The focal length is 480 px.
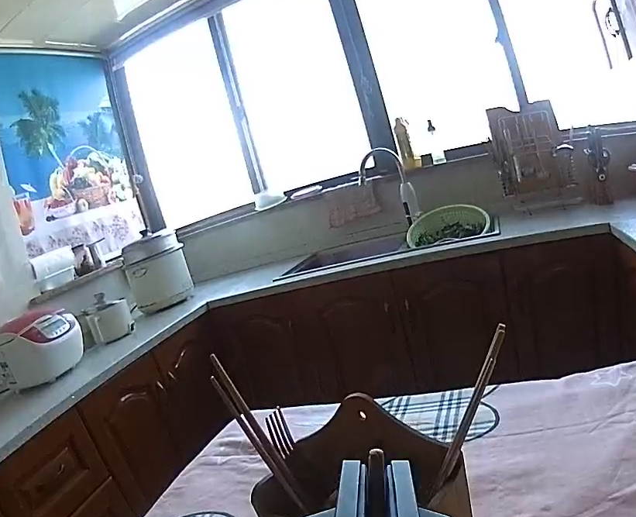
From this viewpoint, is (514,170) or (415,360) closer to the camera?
(415,360)

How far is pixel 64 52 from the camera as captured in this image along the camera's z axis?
2.15 meters

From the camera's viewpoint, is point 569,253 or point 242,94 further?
point 242,94

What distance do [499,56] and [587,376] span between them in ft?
5.91

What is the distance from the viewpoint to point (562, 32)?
180.4cm

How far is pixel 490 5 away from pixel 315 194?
1.22m

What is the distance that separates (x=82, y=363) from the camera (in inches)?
55.10

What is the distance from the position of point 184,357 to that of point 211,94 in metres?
1.46

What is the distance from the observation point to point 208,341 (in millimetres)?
1752

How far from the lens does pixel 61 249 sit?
1.86 meters

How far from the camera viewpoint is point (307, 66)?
223.0cm

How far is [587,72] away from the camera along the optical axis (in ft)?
5.92

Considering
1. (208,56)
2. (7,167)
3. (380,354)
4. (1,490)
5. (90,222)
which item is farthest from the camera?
(208,56)

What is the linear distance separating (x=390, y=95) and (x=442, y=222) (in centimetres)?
74.2

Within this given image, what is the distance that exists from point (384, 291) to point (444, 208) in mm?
459

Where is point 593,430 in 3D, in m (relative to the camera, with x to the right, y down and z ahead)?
(0.316, 0.188, 0.456)

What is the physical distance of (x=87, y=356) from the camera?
1.47m

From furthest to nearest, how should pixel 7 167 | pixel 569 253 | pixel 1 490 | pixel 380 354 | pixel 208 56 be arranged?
pixel 208 56, pixel 7 167, pixel 380 354, pixel 569 253, pixel 1 490

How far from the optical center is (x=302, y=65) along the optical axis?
88.12 inches

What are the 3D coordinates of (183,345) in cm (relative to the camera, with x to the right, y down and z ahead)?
(-47.9, 29.1, 161.8)

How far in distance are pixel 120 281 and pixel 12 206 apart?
641 mm

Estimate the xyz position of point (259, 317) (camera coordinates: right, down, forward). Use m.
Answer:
(-0.215, 0.210, 1.719)

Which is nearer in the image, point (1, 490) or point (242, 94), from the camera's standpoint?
point (1, 490)
